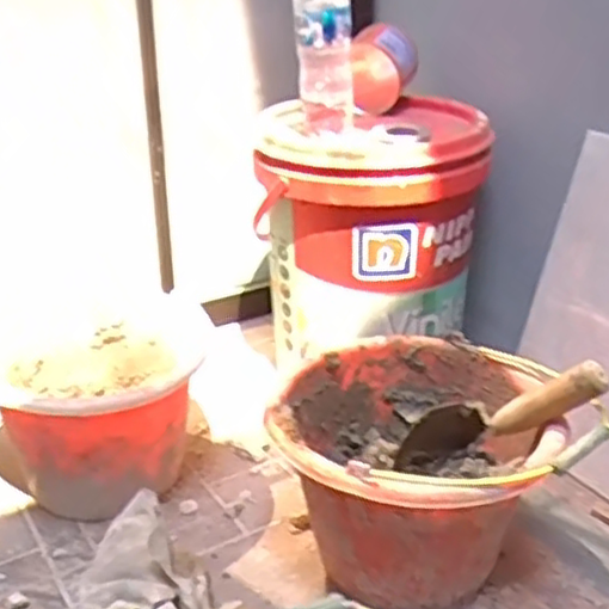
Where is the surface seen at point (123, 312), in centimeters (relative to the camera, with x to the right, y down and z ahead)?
(-28.0, 1.2, 129.7)

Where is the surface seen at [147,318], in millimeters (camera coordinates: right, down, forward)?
(-247, 22, 1317)

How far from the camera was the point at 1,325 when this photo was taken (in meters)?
1.26

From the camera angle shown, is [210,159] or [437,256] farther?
[210,159]

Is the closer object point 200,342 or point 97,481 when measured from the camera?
point 97,481

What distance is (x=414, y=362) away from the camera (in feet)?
3.15

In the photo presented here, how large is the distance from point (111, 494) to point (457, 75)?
2.587 ft

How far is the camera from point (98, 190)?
49.26 inches

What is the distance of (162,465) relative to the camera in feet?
3.21

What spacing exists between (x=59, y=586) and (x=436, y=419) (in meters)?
0.43

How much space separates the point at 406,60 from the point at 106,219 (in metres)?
0.50

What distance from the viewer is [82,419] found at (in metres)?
0.87

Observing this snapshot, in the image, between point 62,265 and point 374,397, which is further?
point 62,265

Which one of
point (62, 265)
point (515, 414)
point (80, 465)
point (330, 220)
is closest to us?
point (515, 414)

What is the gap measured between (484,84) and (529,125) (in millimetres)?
94

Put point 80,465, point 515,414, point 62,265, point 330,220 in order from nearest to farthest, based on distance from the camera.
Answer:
point 515,414, point 80,465, point 330,220, point 62,265

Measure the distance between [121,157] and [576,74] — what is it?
0.64 metres

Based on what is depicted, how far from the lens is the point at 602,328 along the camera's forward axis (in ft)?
3.33

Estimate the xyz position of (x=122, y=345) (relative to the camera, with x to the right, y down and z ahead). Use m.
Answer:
(-0.240, 0.054, 1.102)

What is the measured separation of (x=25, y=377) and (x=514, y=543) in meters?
0.64

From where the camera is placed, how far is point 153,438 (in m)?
0.94

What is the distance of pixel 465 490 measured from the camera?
0.71m

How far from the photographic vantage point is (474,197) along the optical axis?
1121mm
